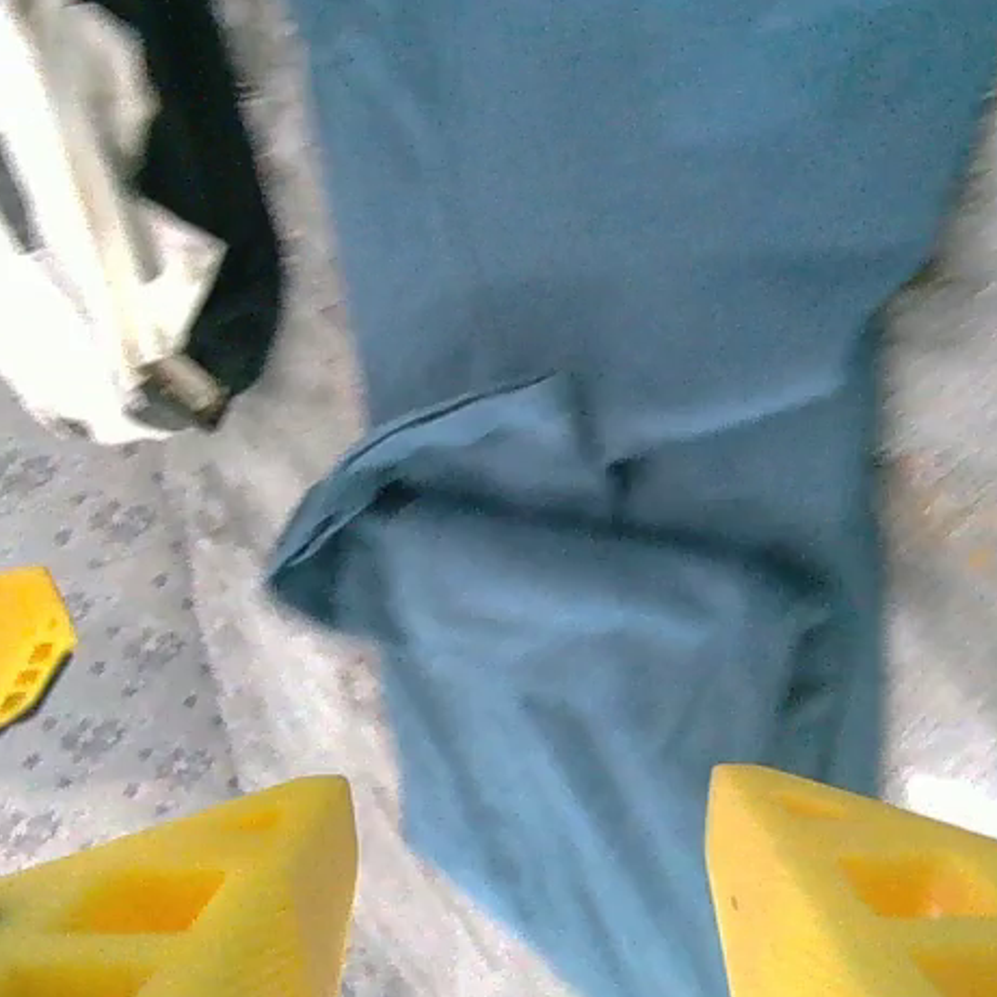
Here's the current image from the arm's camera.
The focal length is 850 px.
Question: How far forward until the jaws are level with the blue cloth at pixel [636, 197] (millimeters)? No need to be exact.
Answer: About 136 millimeters.

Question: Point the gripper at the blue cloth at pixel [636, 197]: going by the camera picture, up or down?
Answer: Up.

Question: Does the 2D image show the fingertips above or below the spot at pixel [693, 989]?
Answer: Above.

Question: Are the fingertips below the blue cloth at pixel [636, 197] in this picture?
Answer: Yes.

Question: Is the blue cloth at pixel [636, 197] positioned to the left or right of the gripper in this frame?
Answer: Right.

